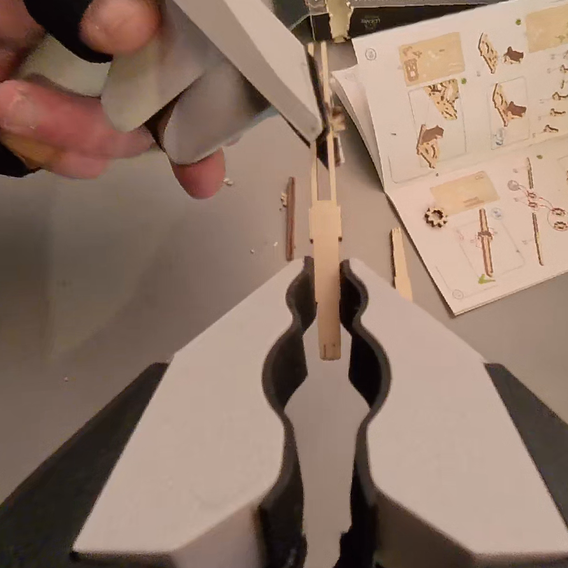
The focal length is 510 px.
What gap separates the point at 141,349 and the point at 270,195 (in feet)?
0.382

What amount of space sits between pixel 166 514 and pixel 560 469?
5.6 centimetres

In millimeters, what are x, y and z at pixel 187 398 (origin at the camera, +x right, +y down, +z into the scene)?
(-16, 19, 87)

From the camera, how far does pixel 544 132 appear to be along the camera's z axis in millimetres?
335

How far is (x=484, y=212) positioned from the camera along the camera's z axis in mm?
311

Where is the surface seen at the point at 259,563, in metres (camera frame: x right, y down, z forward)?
(-0.003, 0.040, 0.072)

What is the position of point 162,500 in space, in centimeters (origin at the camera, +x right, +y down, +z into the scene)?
(-1.6, 2.9, 7.0)

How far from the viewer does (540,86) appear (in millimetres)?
325

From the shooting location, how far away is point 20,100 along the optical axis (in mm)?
192

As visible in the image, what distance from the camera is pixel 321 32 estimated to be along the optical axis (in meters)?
0.357

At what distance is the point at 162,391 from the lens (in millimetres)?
89

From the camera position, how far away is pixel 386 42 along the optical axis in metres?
0.297

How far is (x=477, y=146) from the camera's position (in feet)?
1.061

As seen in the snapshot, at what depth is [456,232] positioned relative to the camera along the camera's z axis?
1.000ft
